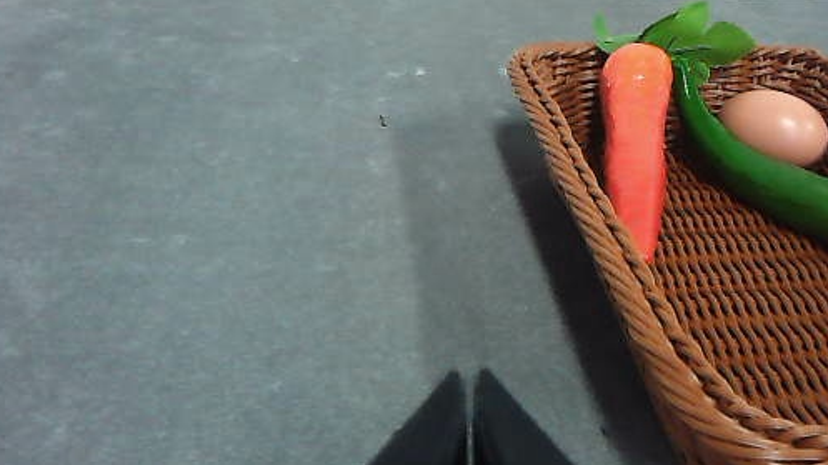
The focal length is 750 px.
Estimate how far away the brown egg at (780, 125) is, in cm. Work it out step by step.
Real size ≈ 5.6 cm
Endpoints: (730, 100), (825, 148)
Size in pixels = √((825 − 730)² + (148 − 100)²) = 106 px
Distance from the camera = focal length × real size / size in pixels = 750 × 5.6 / 106 = 39.6 cm
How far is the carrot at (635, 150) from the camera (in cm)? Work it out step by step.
Real size ≈ 2.8 cm
Endpoints: (606, 149), (664, 152)
Size in pixels = √((664 − 606)² + (152 − 149)²) = 58 px
Distance from the camera = focal length × real size / size in pixels = 750 × 2.8 / 58 = 36.2 cm
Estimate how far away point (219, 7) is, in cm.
63.7
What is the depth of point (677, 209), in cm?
38.9
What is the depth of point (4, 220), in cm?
36.2
